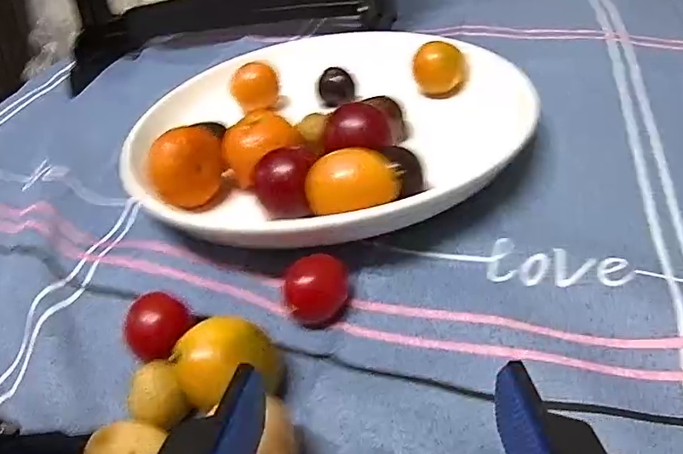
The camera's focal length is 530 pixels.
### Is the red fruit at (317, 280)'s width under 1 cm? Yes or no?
no

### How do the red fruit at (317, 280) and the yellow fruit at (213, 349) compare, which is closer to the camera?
yellow fruit

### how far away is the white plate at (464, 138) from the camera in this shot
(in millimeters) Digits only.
311

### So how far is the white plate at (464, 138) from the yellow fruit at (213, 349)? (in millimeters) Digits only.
201

